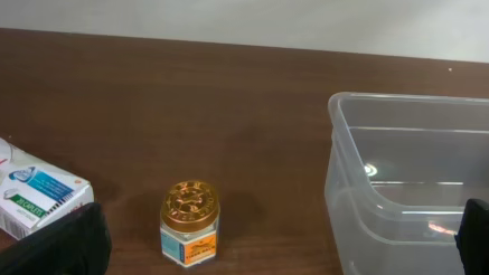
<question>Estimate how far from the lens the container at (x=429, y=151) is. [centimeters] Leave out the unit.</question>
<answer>34.7</answer>
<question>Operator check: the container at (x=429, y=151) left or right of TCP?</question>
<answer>right</answer>
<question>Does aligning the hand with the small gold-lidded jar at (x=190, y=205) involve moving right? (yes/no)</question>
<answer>No</answer>
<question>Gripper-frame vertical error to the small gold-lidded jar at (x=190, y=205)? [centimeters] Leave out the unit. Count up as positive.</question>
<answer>-10.4</answer>
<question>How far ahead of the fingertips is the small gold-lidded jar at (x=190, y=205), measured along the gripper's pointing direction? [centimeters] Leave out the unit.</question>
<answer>11.5</answer>
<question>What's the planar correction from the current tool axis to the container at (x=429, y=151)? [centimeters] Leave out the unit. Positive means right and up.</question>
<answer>[13.5, -13.1]</answer>
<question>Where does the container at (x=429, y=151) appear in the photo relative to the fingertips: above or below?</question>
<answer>Above</answer>
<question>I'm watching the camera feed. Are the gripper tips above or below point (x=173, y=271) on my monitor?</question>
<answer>Above</answer>
